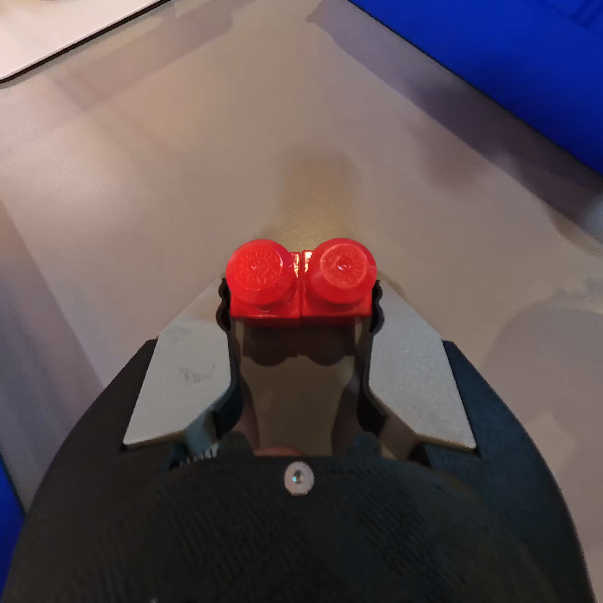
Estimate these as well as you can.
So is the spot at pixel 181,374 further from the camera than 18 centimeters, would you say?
no
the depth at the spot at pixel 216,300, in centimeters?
about 10.8 centimeters
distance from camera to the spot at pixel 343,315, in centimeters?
about 11.4 centimeters
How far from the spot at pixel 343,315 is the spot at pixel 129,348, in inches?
about 4.8 inches
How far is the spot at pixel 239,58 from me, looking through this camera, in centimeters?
about 19.3 centimeters
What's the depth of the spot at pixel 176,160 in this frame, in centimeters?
about 17.3 centimeters
